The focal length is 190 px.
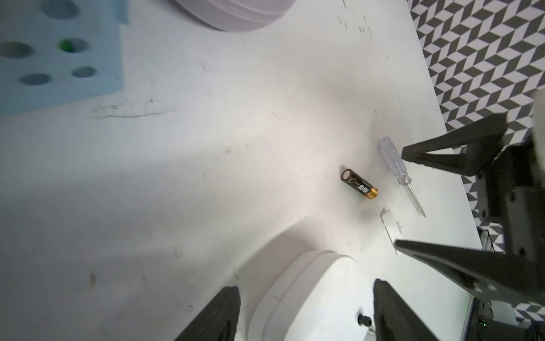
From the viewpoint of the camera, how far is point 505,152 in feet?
0.58

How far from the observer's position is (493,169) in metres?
0.18

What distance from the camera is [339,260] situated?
0.454 feet

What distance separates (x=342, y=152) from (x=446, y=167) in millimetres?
111

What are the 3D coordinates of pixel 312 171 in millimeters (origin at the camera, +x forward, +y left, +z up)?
(187, -28, 7)

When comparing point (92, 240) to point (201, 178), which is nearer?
point (92, 240)

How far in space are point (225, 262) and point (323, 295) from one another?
0.220ft

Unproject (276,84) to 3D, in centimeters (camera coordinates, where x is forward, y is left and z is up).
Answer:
(18.0, 0.7, 8.4)

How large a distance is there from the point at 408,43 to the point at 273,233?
50.4 centimetres

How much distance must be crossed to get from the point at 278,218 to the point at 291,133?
7.5cm

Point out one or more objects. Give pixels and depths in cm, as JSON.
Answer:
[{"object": "battery", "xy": [360, 184], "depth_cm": 21.4}, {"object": "screwdriver", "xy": [395, 165], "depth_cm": 27.3}, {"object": "table", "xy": [206, 176], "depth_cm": 12.8}]

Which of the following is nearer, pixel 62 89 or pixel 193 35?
pixel 62 89

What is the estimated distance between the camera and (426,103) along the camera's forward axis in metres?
0.43

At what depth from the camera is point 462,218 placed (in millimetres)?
437

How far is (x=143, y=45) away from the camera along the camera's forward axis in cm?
11.8

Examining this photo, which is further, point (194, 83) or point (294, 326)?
point (194, 83)

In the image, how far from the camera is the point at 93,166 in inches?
3.80

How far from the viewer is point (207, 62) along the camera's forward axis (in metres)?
0.14
